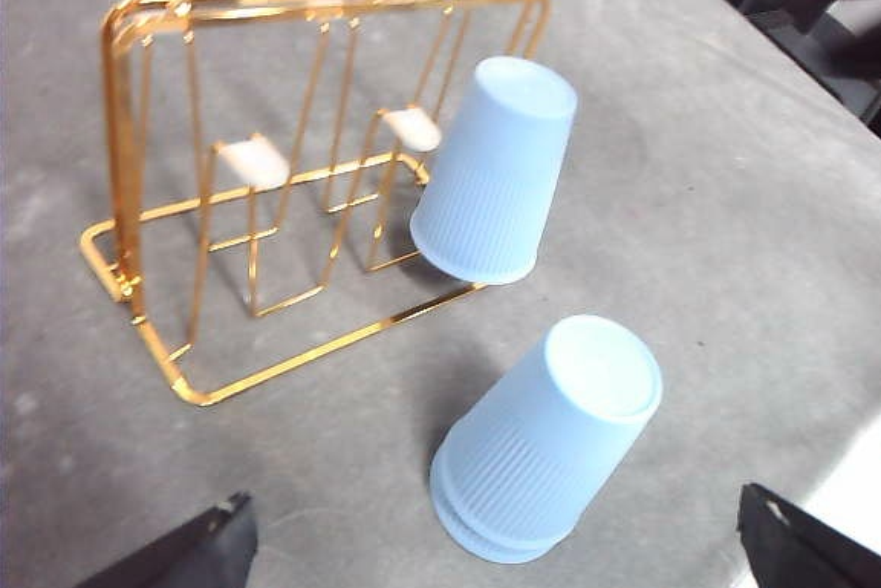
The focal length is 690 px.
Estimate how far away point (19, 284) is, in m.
0.359
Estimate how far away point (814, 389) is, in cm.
54.6
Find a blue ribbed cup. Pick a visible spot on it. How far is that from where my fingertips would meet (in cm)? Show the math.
Where the fingertips would meet: pixel (505, 509), depth ~ 12.3 cm
Blue ribbed cup: pixel (482, 210), depth ~ 38.4 cm
Ahead = object depth - fingertip depth = 38.4 - 12.3 = 26.1 cm
Right of the fingertips ~ -1.0 cm
Down from the fingertips ~ -10.3 cm
Distance = sqrt(ahead**2 + right**2 + down**2) = sqrt(26.1**2 + (-1.0)**2 + (-10.3)**2) = 28.1 cm
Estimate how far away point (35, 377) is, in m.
0.335
